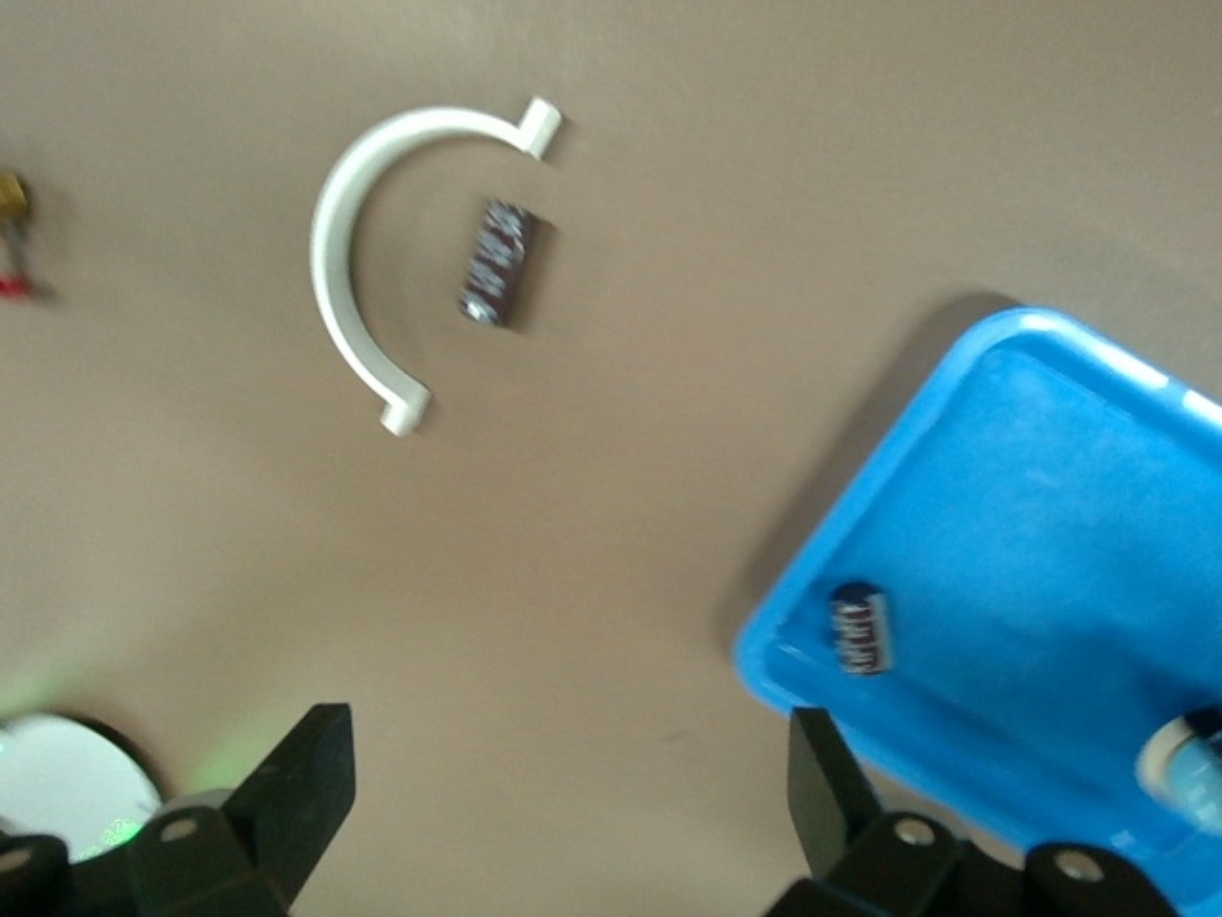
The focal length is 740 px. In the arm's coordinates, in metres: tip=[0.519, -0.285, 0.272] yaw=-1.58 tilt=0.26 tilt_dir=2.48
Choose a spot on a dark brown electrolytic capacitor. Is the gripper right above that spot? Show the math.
Dark brown electrolytic capacitor: pixel (503, 243)
Going straight down, the gripper lands at: (677, 433)
Gap right in the picture ≈ -0.089 m
Gap up in the picture ≈ 0.107 m
Picture right, in the arm's axes = (cos(yaw), sin(yaw)) = (cos(-1.58), sin(-1.58)) = (-0.009, -1.000)
Picture up, in the arm's axes = (-sin(yaw), cos(yaw)) = (1.000, -0.009)
Move = gap right × picture right + gap up × picture up = -0.089 × (-0.009, -1.000) + 0.107 × (1.000, -0.009) = (0.108, 0.088) m
Goal = tip + move = (0.519, -0.285) + (0.108, 0.088) = (0.627, -0.197) m
Distance to move = √(0.108² + 0.088²) = 0.139 m
Lined up (within 0.02 m)? 0.139 ≥ 0.02, so no
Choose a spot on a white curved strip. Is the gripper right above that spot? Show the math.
White curved strip: pixel (358, 170)
Going straight down, the gripper lands at: (677, 433)
Gap right in the picture ≈ -0.170 m
Gap up in the picture ≈ 0.145 m
Picture right, in the arm's axes = (cos(yaw), sin(yaw)) = (cos(-1.58), sin(-1.58)) = (-0.009, -1.000)
Picture up, in the arm's axes = (-sin(yaw), cos(yaw)) = (1.000, -0.009)
Move = gap right × picture right + gap up × picture up = -0.170 × (-0.009, -1.000) + 0.145 × (1.000, -0.009) = (0.147, 0.169) m
Goal = tip + move = (0.519, -0.285) + (0.147, 0.169) = (0.666, -0.116) m
Distance to move = √(0.147² + 0.169²) = 0.224 m
Lined up (within 0.02 m)? 0.224 ≥ 0.02, so no
